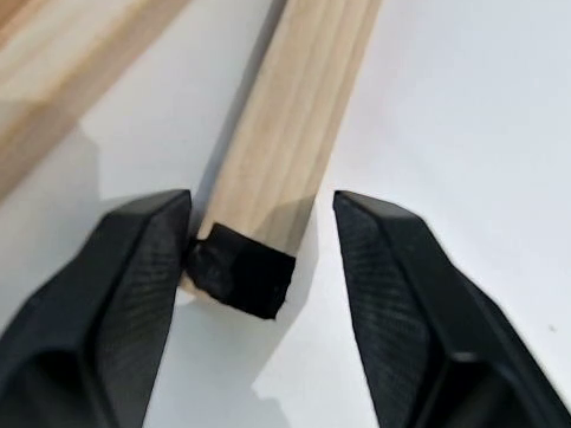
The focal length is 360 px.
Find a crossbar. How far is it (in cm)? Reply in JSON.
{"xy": [328, 66], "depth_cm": 10.6}
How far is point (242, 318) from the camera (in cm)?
9.4
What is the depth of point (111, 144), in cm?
9.9
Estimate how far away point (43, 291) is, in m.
0.060
